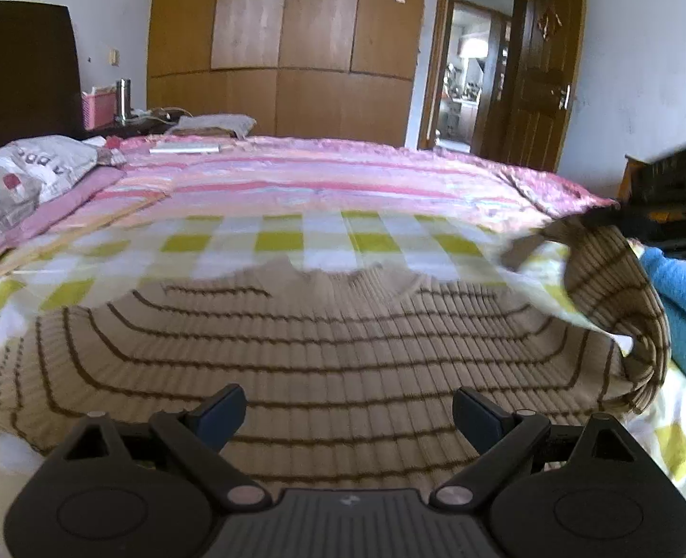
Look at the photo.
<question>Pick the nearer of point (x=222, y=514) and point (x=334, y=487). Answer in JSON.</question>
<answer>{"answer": "point (x=222, y=514)"}</answer>
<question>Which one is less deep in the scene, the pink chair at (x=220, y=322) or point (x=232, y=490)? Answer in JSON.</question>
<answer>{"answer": null}</answer>
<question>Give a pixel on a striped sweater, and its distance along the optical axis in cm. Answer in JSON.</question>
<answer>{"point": [327, 353], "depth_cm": 24.6}</answer>
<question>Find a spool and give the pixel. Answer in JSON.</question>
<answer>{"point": null}</answer>
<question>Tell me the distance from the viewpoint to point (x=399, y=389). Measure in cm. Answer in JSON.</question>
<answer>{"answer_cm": 22.4}</answer>
